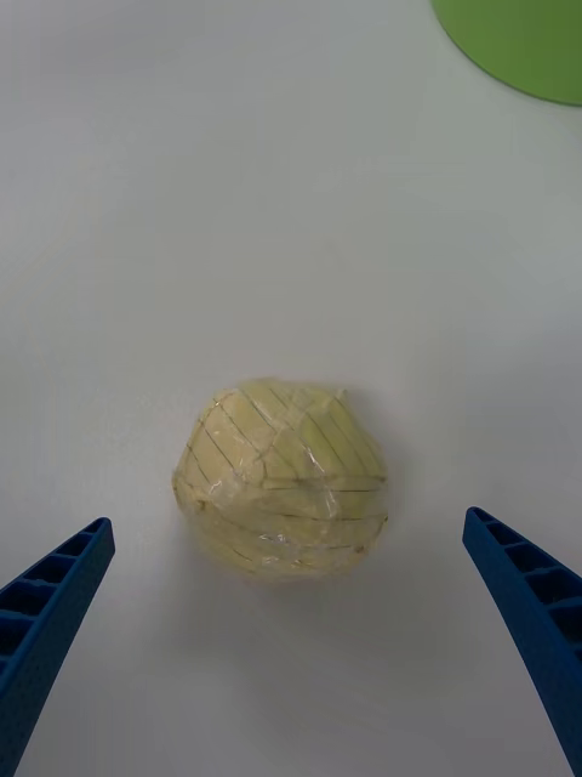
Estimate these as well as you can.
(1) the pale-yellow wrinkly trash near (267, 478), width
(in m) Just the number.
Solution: 0.064
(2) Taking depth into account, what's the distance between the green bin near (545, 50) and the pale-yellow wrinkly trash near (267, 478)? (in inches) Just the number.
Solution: 8.4
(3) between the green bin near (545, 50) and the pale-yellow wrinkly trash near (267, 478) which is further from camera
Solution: green bin
